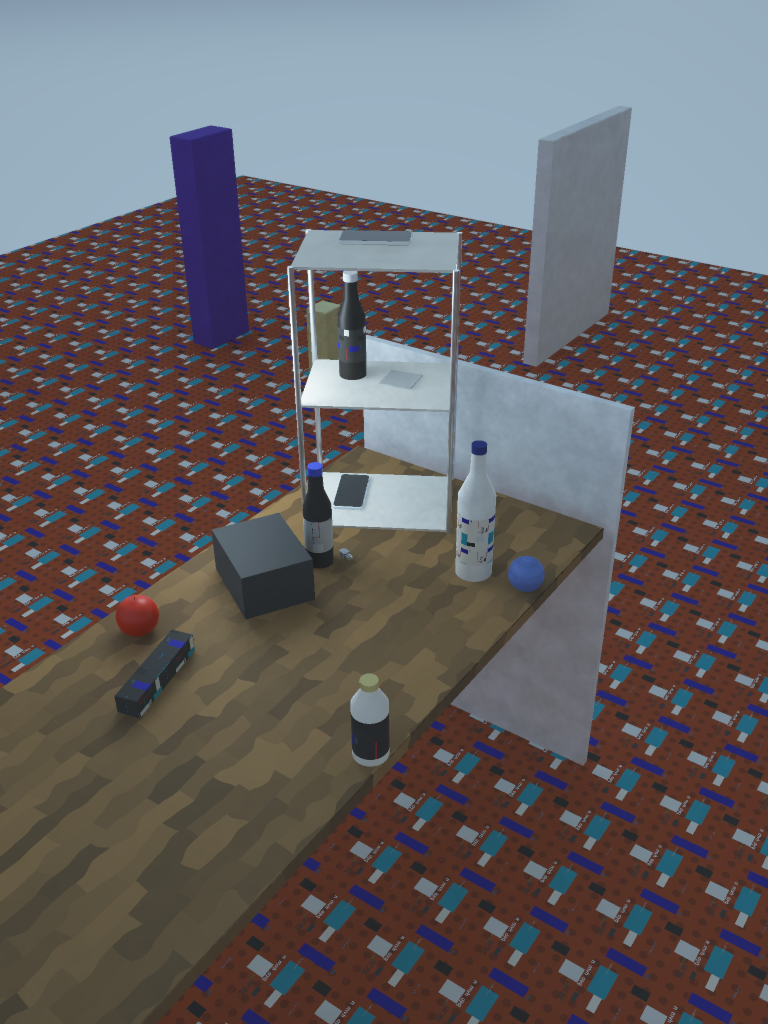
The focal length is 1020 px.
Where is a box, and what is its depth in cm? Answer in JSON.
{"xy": [154, 674], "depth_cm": 181.4}
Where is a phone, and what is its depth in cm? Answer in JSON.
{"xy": [375, 237], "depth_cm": 208.1}
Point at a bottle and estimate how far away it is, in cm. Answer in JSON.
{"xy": [370, 723], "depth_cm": 162.6}
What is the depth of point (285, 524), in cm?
210.7
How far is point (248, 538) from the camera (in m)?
2.065
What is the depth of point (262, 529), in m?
2.092
